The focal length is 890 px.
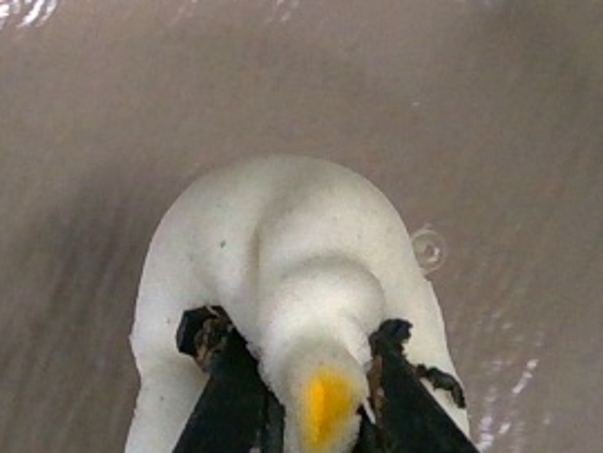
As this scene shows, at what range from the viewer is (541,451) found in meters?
0.14

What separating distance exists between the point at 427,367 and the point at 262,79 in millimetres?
88

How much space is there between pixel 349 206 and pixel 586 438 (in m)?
0.07

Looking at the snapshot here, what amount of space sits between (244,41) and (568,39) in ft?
0.19

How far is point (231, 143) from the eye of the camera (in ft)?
0.53

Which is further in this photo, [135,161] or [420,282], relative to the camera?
[135,161]

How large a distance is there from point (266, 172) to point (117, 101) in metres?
0.07

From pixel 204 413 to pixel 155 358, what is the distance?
0.02m

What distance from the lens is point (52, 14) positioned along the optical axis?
0.538 ft

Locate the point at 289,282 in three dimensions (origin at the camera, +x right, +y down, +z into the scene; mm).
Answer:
(-1, 5, 85)

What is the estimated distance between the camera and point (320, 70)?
16.8cm

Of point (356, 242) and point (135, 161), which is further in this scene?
point (135, 161)

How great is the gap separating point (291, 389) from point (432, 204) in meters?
0.08

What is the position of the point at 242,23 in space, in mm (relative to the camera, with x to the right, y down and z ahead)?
(-11, -39, 170)

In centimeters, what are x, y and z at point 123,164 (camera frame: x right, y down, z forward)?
(-3.2, -1.1, 15.9)

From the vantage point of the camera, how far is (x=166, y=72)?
0.17 meters

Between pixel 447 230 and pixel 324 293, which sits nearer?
pixel 324 293

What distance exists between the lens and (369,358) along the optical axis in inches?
3.30

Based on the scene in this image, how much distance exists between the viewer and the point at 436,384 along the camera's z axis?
0.09 metres

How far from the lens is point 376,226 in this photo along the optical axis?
3.75 inches

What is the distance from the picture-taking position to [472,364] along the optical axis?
5.80 inches
